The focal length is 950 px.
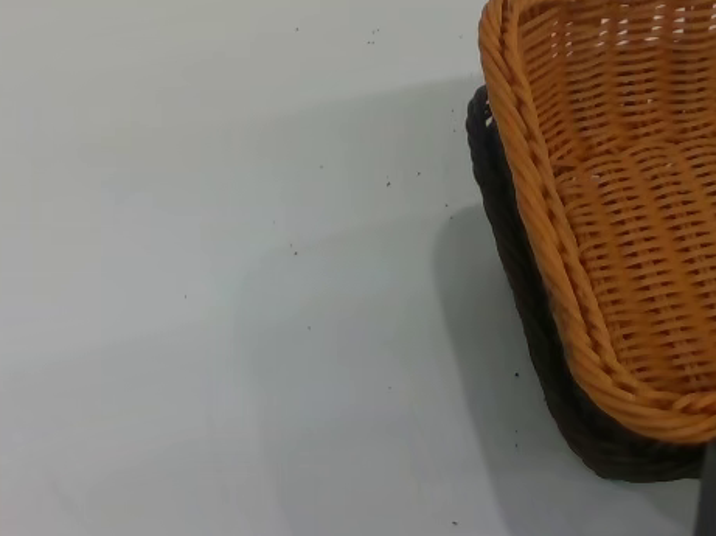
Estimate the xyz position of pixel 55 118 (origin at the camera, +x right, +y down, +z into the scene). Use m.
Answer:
(-0.173, -0.085, 0.563)

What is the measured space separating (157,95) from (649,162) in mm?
289

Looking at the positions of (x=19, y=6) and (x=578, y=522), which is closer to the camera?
(x=578, y=522)

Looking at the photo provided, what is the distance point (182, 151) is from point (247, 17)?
11.4cm

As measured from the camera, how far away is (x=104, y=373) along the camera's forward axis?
0.468 m

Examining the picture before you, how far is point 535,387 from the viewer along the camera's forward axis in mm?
460

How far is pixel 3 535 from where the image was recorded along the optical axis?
16.72 inches

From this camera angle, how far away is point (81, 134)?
0.555 m

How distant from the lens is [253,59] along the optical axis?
588 millimetres

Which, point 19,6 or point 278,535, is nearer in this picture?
point 278,535

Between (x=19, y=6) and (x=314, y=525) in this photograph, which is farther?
(x=19, y=6)

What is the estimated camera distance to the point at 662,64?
429 millimetres

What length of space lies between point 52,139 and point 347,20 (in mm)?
193

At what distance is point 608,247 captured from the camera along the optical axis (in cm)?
42.9

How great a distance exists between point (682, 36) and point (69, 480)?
339 mm

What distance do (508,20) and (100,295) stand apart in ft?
0.813

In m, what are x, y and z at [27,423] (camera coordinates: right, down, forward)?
(-0.154, 0.073, 0.454)

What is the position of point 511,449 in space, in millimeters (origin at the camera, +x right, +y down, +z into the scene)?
(72, 86, 442)

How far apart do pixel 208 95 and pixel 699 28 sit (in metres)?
0.284

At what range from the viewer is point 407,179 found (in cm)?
53.4

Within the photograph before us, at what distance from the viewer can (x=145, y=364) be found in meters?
0.471
